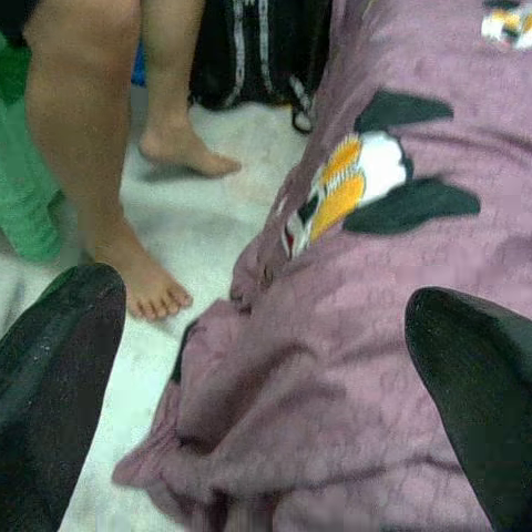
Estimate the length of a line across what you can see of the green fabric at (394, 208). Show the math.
Real size ≈ 9.7 cm
Endpoints: (343, 222), (466, 191)
Size in pixels = sqrt((466 - 343)^2 + (222 - 191)^2) = 127 px
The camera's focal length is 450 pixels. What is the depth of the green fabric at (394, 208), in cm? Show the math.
Depth = focal length * real size / size in pixels = 450 * 9.7 / 127 = 34.4 cm
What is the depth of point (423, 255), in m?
0.293
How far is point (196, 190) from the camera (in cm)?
100.0
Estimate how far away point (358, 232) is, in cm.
34.4
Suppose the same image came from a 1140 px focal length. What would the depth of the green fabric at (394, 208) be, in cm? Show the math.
Depth = focal length * real size / size in pixels = 1140 * 9.7 / 127 = 87.1 cm
